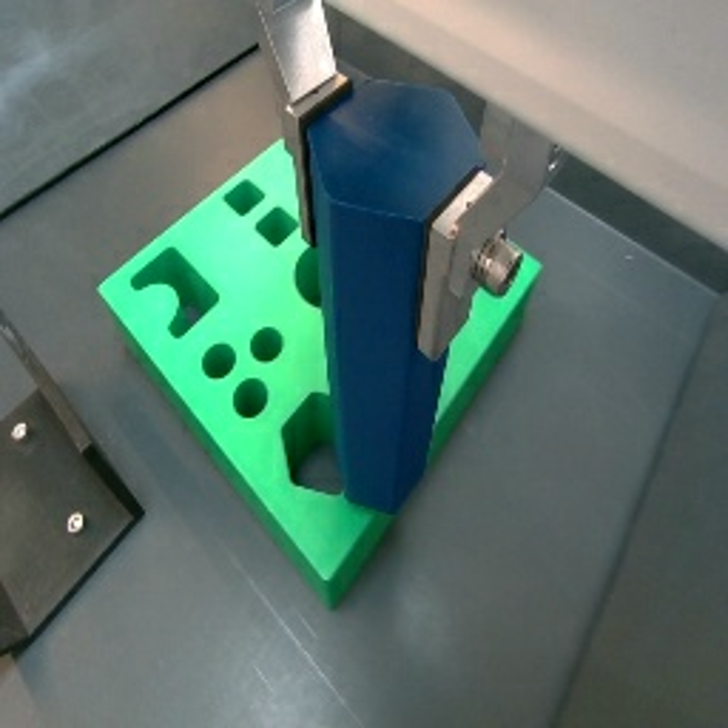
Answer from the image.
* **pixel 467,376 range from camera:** 287 millimeters
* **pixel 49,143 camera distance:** 440 millimeters
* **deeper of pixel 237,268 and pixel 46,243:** Pixel 46,243
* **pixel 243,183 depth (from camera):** 372 millimeters
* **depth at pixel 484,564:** 283 millimeters
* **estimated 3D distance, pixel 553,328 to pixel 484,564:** 166 millimeters
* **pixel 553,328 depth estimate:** 367 millimeters
